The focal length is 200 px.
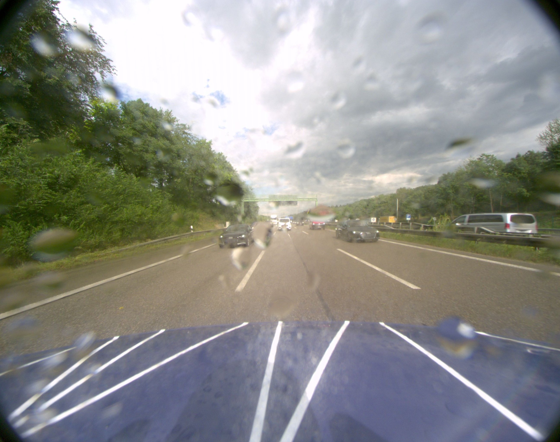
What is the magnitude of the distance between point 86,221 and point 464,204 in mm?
87176

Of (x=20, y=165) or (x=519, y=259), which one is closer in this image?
(x=519, y=259)

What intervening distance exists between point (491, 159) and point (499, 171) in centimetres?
441

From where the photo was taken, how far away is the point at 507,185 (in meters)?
48.8

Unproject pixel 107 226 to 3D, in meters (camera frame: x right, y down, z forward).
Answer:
(-11.19, 0.19, 12.64)

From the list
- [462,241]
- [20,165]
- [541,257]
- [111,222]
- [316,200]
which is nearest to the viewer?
[541,257]

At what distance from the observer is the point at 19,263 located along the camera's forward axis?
26.9 feet

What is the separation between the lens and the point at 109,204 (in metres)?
13.3

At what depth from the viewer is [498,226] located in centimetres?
1213

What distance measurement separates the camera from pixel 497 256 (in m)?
7.09

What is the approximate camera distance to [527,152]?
162ft

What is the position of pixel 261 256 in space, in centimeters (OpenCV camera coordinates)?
(-90, 158, 926)

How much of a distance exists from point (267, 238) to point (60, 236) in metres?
13.1

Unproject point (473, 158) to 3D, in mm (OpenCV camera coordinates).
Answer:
(50084, -16944, 51179)

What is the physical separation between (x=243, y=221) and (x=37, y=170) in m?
44.3

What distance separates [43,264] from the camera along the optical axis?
891 centimetres

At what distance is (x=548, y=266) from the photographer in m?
5.80

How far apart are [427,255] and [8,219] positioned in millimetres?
17433

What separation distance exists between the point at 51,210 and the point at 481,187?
65.4m

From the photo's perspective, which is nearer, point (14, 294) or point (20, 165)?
point (14, 294)

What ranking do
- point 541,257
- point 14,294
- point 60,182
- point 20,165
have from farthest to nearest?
1. point 60,182
2. point 20,165
3. point 541,257
4. point 14,294

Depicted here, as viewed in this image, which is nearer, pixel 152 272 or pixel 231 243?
pixel 152 272

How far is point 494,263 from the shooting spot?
7033mm
